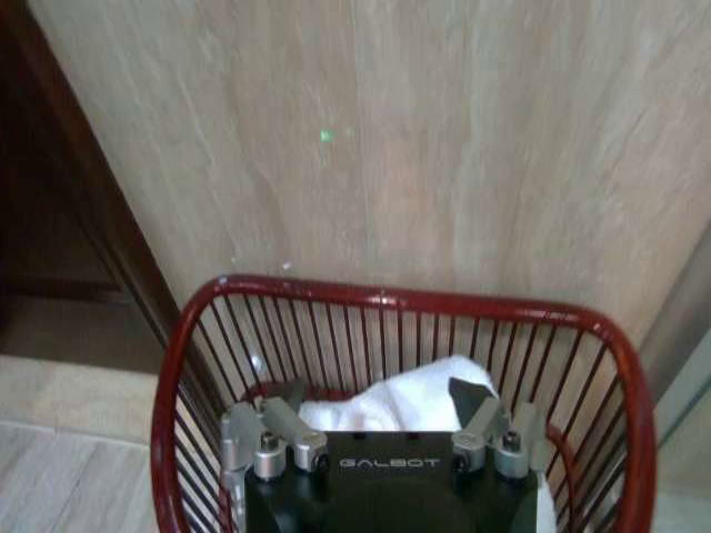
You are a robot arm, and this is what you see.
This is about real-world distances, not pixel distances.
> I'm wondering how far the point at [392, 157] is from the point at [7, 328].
My estimate is 1.162 m.
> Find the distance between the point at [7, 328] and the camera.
Roughly 0.930 m from the viewpoint.
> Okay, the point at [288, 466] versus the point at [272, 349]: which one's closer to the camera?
The point at [288, 466], I think.
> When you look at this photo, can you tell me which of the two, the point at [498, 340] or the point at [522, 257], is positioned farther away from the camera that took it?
the point at [498, 340]
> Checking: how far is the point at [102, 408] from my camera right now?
It's roughly 0.799 m from the lens.
